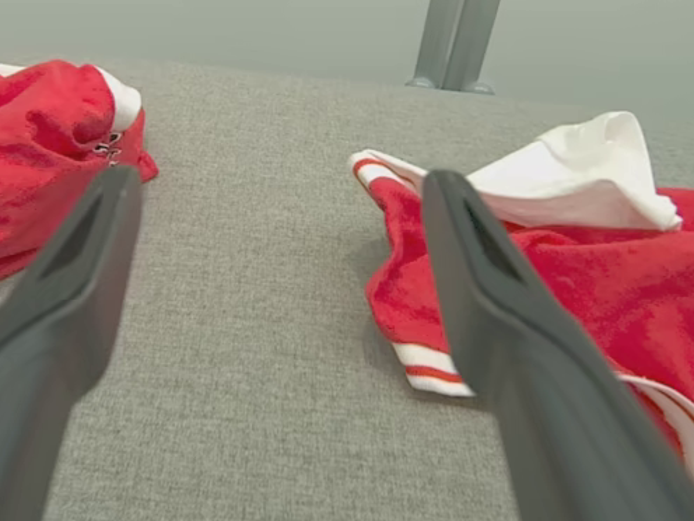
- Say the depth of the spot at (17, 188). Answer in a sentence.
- In this image, the depth of the spot at (17, 188) is roughly 9.3 inches.
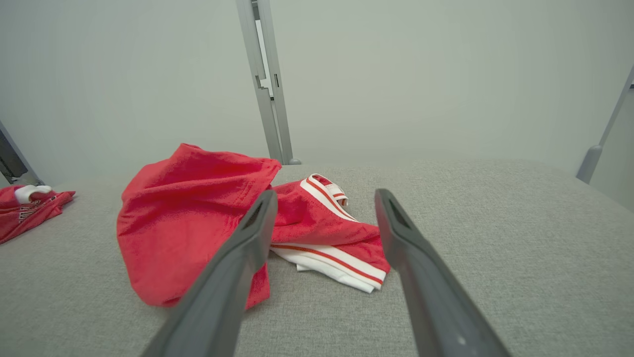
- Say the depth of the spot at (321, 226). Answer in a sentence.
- In this image, the depth of the spot at (321, 226) is roughly 8.8 inches.
